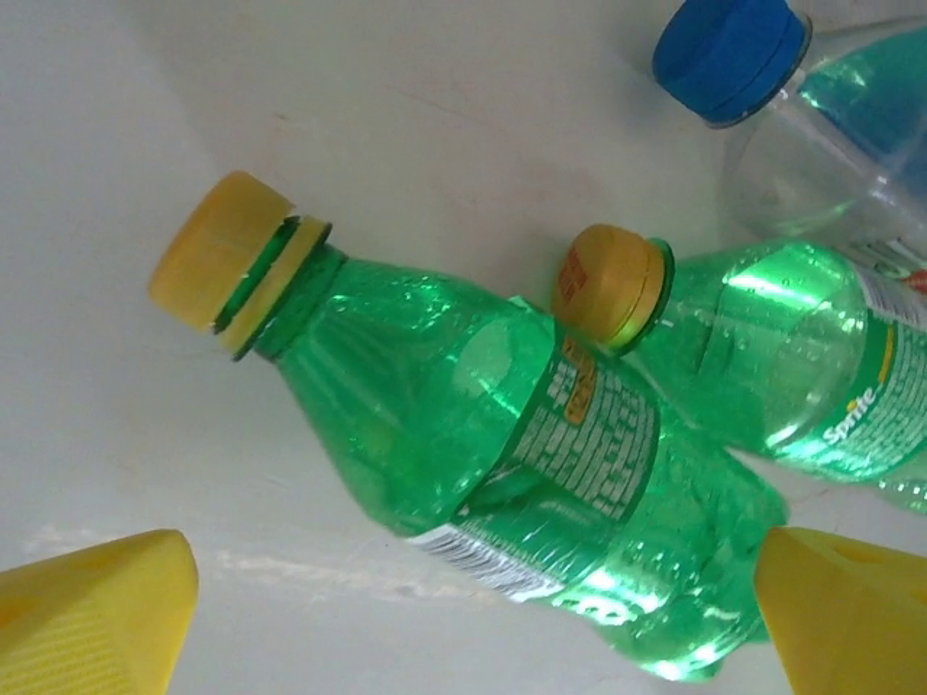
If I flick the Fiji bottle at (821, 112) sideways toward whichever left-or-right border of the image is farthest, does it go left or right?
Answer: left
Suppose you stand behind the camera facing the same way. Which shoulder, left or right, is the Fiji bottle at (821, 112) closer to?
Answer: right
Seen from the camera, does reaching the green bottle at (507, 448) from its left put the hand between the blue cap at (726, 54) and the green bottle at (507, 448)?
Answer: no
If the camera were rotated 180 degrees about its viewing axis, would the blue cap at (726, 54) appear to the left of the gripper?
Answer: yes
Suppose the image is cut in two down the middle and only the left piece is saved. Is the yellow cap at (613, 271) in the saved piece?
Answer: no
